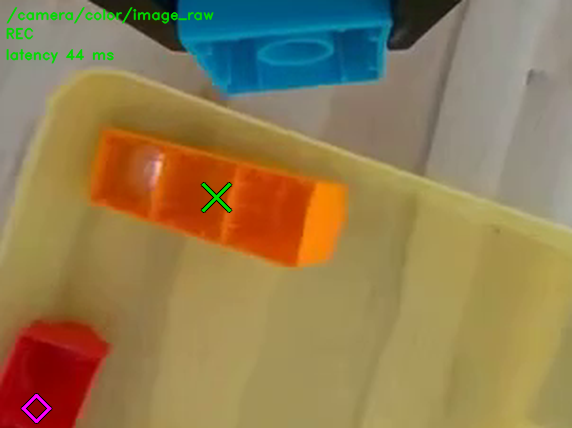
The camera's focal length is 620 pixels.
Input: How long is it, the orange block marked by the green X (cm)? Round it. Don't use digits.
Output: ten centimetres
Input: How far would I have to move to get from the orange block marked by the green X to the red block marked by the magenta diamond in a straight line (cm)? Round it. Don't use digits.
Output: ten centimetres
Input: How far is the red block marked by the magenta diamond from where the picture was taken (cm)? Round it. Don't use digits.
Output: twenty-two centimetres
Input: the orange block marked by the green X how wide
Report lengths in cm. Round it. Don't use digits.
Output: three centimetres
